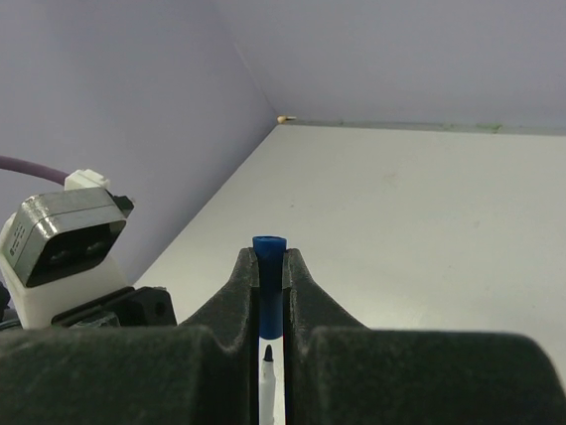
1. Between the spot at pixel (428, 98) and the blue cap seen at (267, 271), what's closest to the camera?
The blue cap seen at (267, 271).
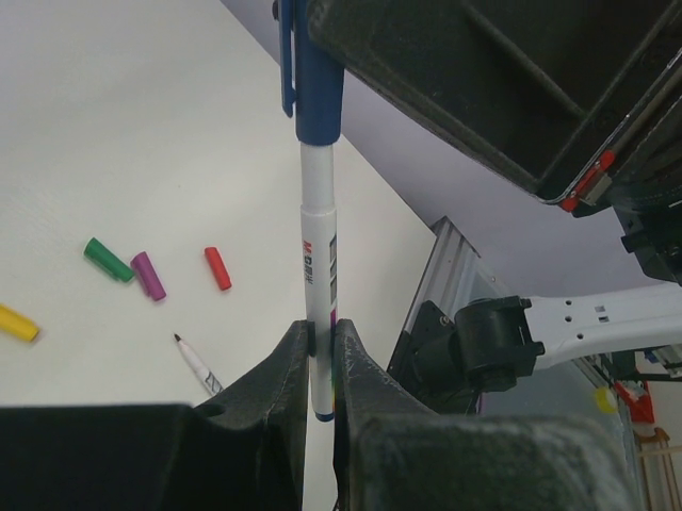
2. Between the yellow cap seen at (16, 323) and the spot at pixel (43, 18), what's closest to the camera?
The yellow cap seen at (16, 323).
